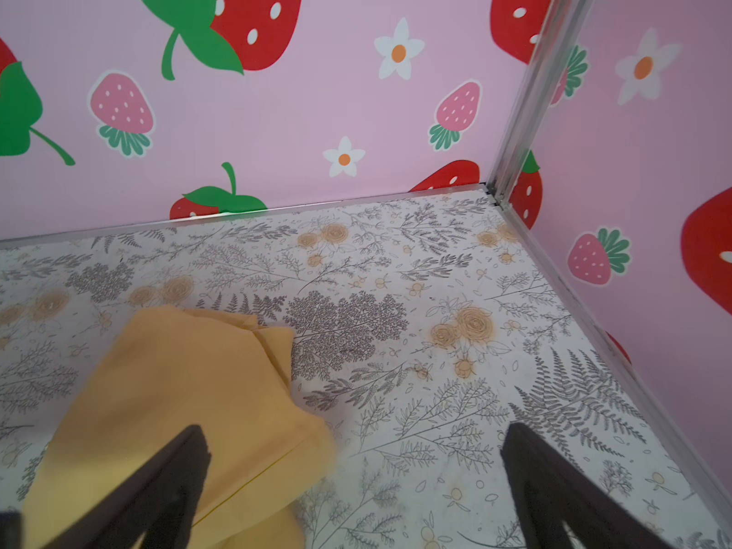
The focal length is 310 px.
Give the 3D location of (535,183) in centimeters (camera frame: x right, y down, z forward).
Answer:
(26.9, -13.5, 49.6)

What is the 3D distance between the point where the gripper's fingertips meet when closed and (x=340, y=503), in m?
0.21

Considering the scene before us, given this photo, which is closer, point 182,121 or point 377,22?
point 377,22

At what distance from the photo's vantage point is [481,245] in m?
0.45

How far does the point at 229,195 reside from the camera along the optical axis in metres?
0.48

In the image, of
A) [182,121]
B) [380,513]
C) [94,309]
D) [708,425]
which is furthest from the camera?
[182,121]

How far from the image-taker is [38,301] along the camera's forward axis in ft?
1.20

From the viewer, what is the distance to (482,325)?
367 mm

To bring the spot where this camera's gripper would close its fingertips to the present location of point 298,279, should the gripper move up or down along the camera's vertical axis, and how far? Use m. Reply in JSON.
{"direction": "up", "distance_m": 0.043}

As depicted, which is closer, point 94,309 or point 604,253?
point 94,309

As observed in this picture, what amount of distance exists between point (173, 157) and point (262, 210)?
141 mm

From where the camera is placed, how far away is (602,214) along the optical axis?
0.39 m

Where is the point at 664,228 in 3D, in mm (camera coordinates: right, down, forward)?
(309, -45, 328)

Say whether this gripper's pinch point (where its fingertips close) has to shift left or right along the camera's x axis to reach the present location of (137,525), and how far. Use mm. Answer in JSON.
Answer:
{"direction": "left", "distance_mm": 47}

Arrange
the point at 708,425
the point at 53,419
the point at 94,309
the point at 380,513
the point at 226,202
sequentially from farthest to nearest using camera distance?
1. the point at 226,202
2. the point at 94,309
3. the point at 708,425
4. the point at 53,419
5. the point at 380,513

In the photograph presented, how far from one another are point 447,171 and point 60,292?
57.8 cm

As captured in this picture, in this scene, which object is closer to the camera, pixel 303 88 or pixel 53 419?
pixel 53 419

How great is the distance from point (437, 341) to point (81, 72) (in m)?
0.49

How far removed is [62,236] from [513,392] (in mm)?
620

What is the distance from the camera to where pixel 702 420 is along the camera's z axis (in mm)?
319

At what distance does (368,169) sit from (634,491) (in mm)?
458

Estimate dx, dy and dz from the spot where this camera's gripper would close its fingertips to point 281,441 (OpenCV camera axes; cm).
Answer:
(-6.2, 6.9, 13.9)

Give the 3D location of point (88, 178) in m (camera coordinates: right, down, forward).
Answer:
(-0.388, -0.126, 0.415)

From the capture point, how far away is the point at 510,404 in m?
0.31

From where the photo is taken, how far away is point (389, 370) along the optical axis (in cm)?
33.0

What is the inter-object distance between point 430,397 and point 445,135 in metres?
0.36

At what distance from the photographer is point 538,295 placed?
0.40 metres
